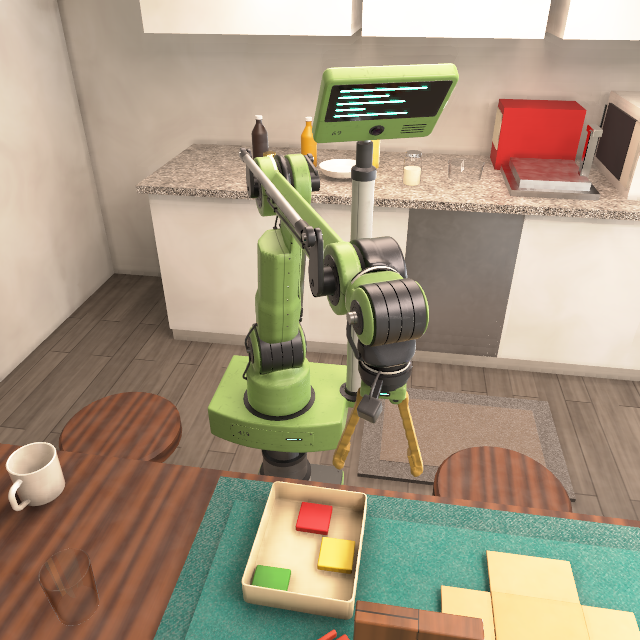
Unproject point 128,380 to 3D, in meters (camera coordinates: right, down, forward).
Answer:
(-1.028, 0.325, 3.034)

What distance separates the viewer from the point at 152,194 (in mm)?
2901

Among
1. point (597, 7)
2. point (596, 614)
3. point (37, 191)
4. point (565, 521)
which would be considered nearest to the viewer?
point (596, 614)

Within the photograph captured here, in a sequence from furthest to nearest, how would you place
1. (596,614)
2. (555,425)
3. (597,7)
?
(555,425)
(597,7)
(596,614)

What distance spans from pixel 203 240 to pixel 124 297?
1117 mm

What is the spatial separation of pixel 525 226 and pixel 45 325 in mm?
2741

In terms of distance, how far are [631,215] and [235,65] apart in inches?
88.56

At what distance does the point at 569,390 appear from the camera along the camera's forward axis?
9.719ft

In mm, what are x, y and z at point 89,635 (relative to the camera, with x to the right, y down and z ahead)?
(-366, 501, 897)

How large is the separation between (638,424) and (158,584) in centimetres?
253.6

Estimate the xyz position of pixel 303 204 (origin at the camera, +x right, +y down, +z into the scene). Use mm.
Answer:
(-27, -190, 929)

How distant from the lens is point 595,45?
2.929 metres

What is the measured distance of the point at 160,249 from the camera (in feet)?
10.044

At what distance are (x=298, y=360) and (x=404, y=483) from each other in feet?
3.884

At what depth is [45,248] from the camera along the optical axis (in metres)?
3.309

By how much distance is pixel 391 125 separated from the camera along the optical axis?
116.1cm

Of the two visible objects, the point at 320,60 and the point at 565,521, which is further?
the point at 320,60

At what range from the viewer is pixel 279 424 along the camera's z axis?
4.974 ft

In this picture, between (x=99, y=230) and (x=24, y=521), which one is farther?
(x=99, y=230)

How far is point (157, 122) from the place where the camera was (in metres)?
3.501

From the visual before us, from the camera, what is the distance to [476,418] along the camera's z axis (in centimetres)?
273.5

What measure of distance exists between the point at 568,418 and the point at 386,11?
209.0 cm

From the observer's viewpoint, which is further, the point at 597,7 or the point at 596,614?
the point at 597,7
